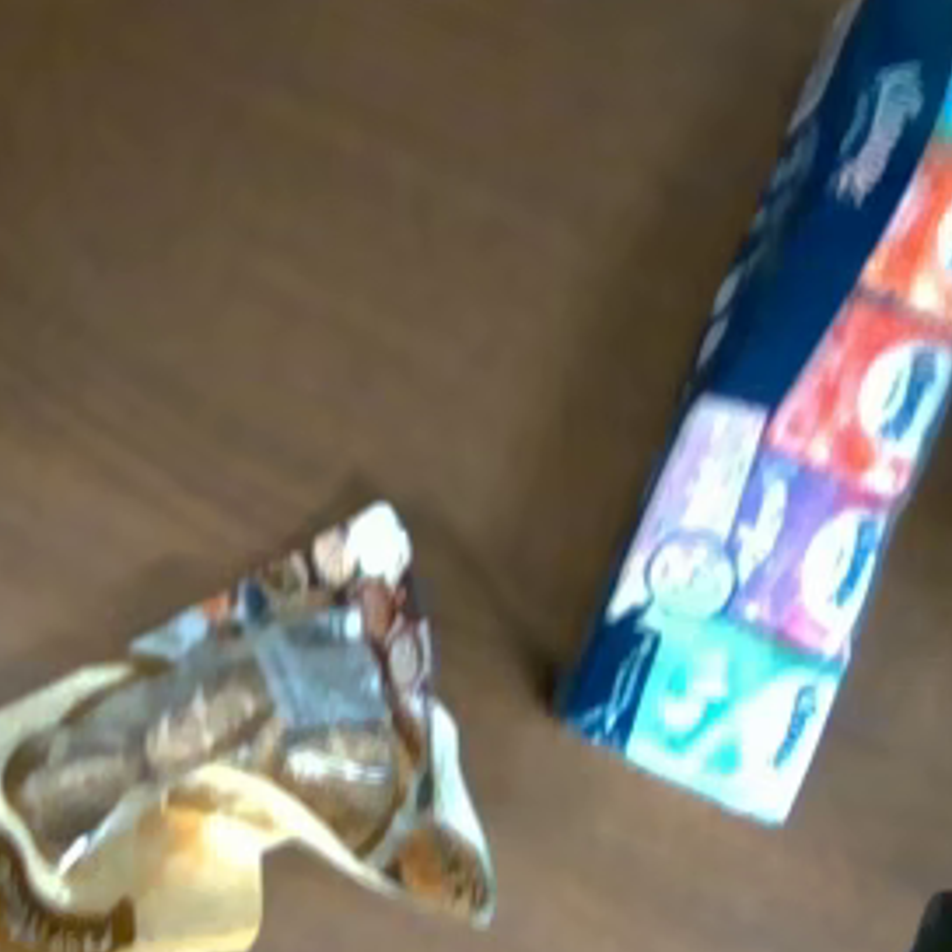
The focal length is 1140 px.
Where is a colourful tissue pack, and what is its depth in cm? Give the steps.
Position in the image: (838, 390)
Endpoints: (707, 328), (937, 423)
Size in pixels = √((937 - 707)² + (423 - 328)²) = 249 px
True size ≈ 7.4 cm
Distance = focal length × true size / size in pixels = 1140 × 7.4 / 249 = 33.9 cm
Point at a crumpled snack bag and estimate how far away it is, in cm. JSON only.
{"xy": [190, 775], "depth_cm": 36.1}
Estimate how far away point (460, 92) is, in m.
0.412
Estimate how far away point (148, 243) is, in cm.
41.4
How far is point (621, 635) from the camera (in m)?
0.347
